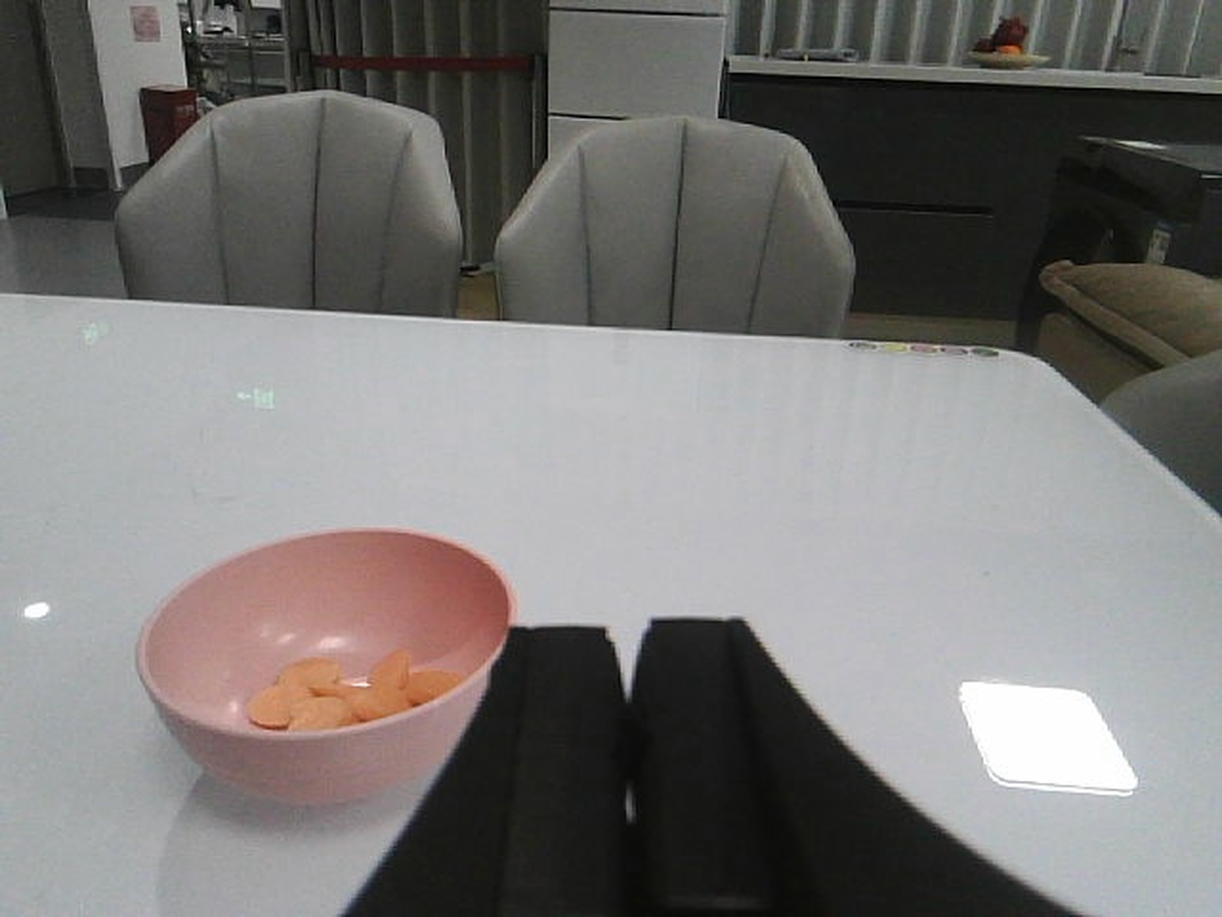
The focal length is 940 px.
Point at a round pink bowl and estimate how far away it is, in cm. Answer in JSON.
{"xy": [363, 593], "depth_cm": 41.4}
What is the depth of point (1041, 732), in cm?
39.7
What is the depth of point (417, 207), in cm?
127.0
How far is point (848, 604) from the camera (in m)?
0.480
